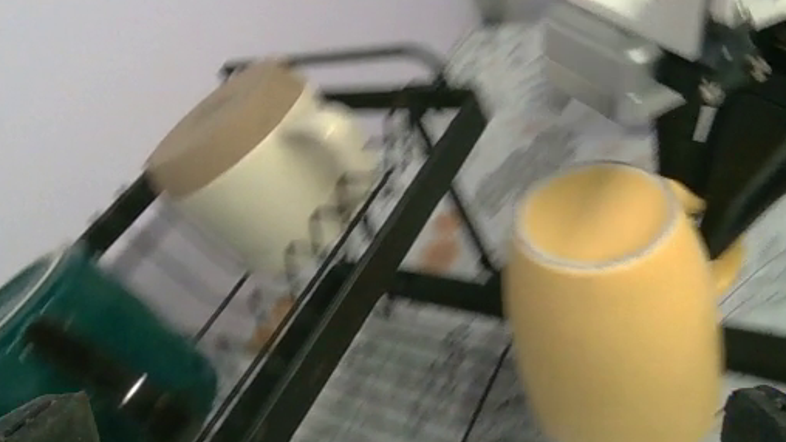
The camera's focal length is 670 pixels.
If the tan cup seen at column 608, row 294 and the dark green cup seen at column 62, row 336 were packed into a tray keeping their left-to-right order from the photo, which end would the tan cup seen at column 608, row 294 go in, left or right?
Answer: right
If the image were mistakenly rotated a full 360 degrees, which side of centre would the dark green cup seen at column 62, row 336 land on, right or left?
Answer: left
